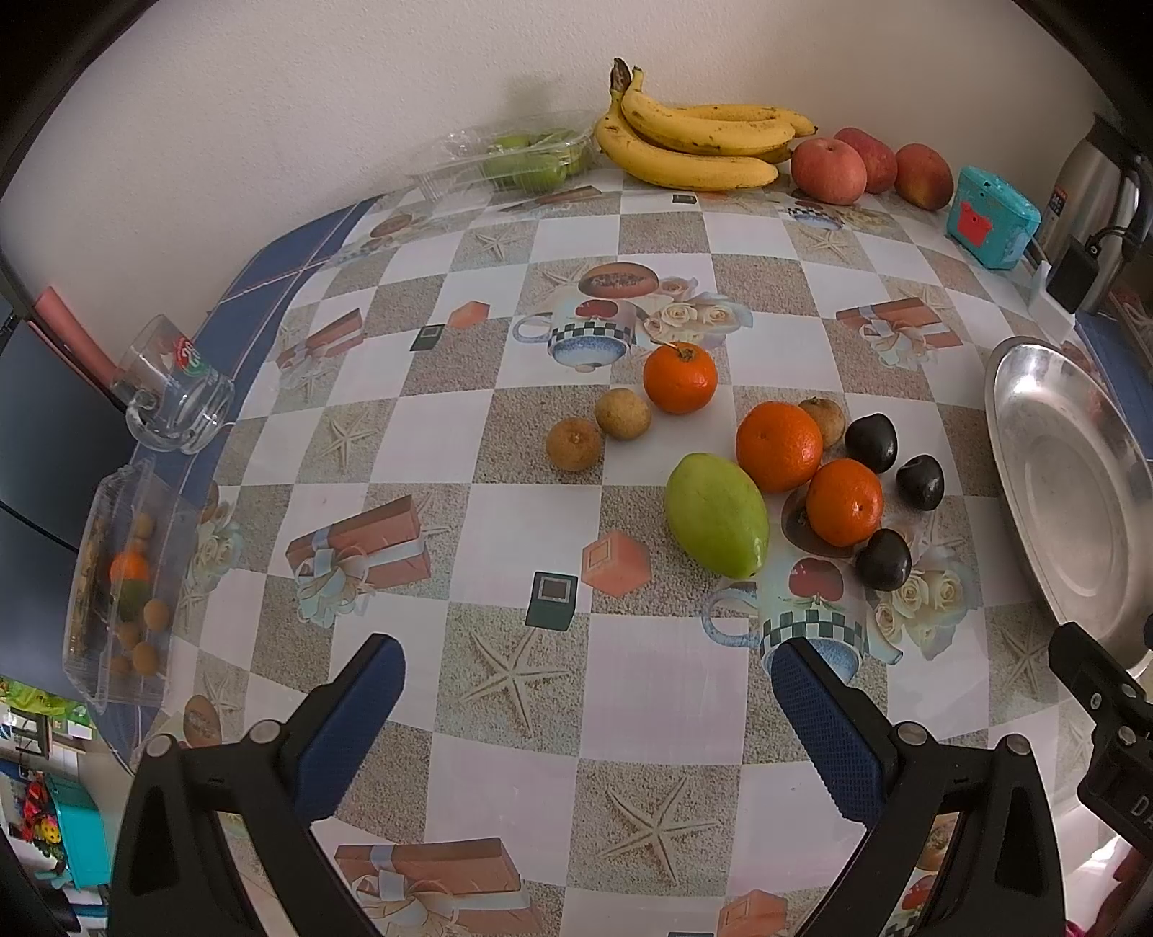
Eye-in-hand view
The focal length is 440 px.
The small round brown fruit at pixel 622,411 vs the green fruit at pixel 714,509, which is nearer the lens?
the green fruit
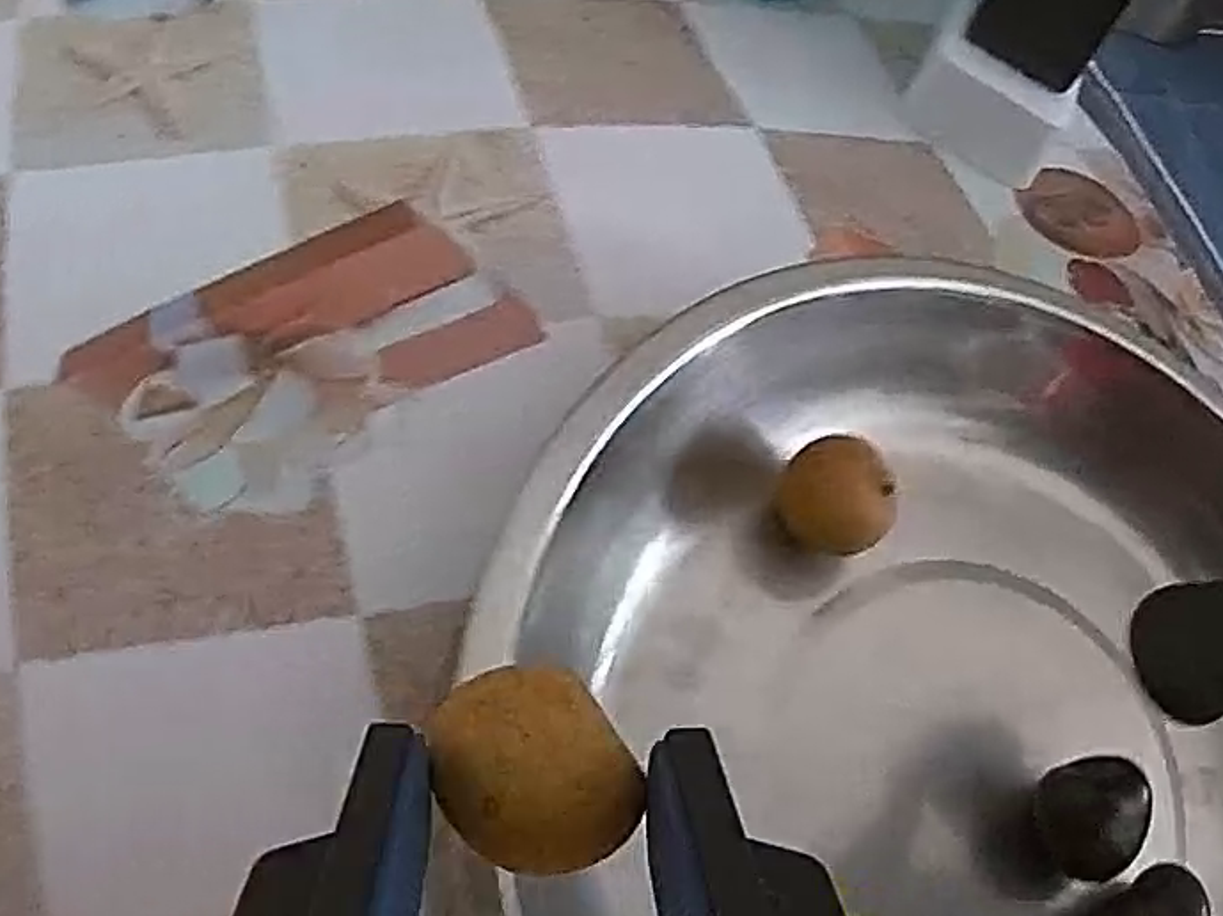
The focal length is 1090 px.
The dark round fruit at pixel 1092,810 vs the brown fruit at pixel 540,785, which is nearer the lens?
the brown fruit
